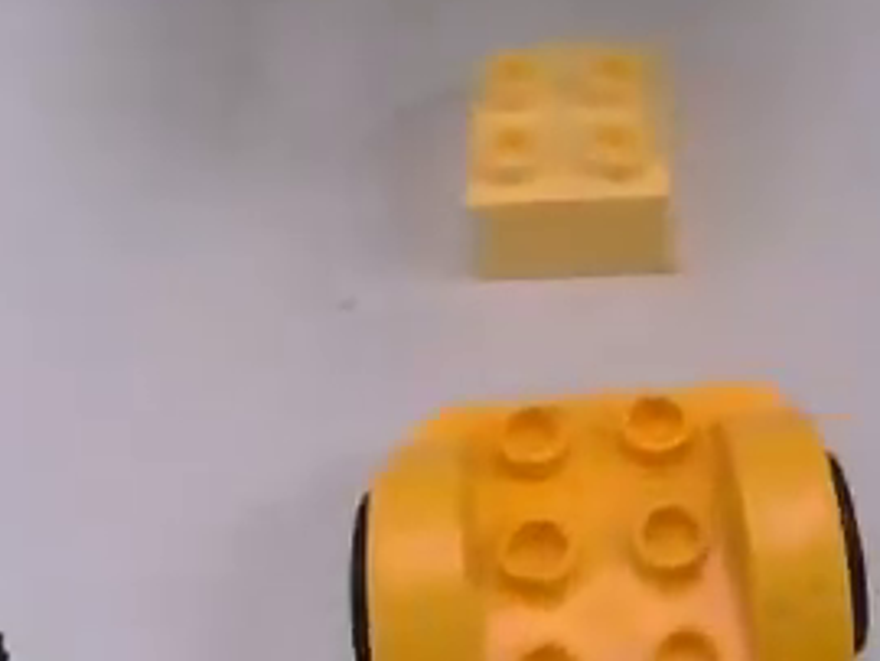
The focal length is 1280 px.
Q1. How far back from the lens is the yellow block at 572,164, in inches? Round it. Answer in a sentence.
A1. In this image, the depth of the yellow block at 572,164 is roughly 8 inches.

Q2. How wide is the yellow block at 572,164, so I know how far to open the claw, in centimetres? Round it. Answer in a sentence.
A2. The yellow block at 572,164 is roughly 3 centimetres across.

